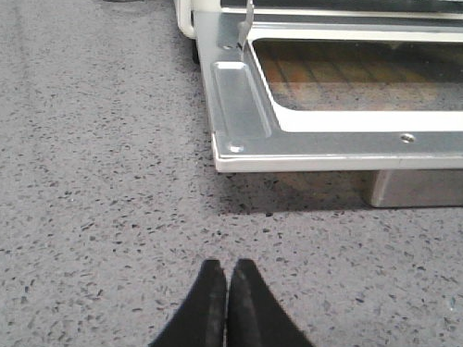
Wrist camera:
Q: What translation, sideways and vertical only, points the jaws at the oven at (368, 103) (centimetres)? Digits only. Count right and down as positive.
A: (9, 0)
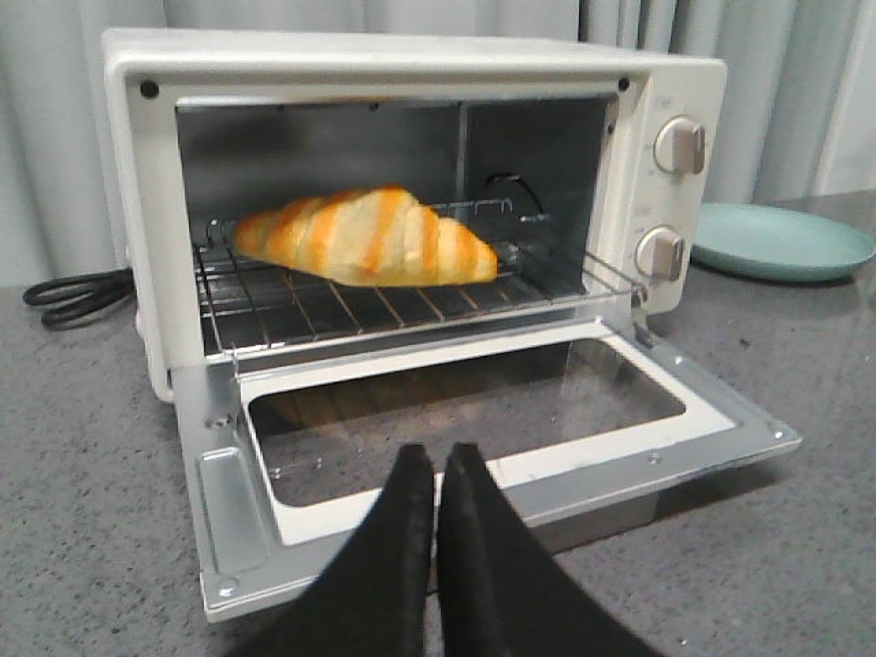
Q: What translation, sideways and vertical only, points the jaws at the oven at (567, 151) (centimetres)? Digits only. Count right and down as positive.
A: (10, 0)
